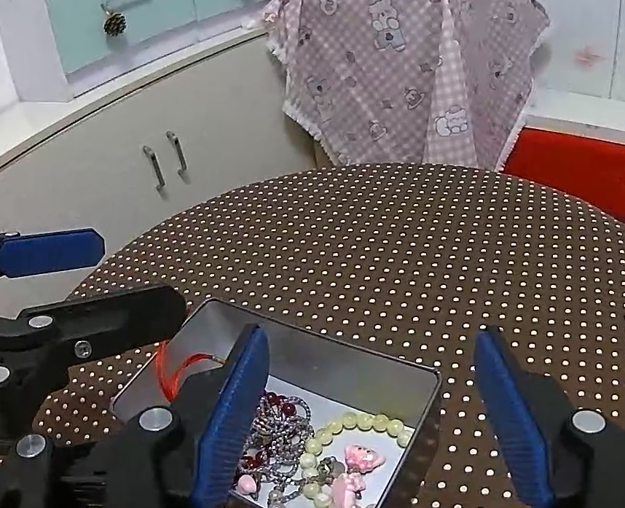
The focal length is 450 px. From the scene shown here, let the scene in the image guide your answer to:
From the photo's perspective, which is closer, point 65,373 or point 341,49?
point 65,373

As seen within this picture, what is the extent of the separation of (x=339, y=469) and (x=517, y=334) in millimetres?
148

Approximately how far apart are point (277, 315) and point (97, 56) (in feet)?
2.560

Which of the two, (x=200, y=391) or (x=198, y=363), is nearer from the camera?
(x=200, y=391)

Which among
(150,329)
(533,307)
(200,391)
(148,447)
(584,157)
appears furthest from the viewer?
(584,157)

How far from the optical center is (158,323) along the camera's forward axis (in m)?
0.136

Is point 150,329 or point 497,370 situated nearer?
point 497,370

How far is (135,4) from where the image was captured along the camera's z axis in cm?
82.1

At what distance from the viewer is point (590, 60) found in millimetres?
1261

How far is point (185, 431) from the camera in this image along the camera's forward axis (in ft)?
0.267

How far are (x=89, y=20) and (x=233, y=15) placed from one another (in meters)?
0.423

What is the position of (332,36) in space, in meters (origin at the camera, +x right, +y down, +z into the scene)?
(0.040, -0.541, 1.030)

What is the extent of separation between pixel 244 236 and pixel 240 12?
0.903 m

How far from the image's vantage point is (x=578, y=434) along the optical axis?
0.220 feet

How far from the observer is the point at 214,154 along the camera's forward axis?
1.029 metres

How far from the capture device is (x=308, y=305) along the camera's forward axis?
34.0 cm

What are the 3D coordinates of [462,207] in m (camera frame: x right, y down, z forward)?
(0.139, -0.043, 0.402)

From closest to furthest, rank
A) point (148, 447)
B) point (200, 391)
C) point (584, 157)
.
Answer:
point (148, 447) → point (200, 391) → point (584, 157)

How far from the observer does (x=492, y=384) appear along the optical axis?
3.86 inches

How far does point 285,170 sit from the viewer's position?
4.166 feet

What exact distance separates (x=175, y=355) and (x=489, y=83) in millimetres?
1156

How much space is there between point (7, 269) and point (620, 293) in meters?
0.390

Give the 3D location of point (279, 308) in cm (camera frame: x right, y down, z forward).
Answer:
(-2.6, 4.2, 34.2)
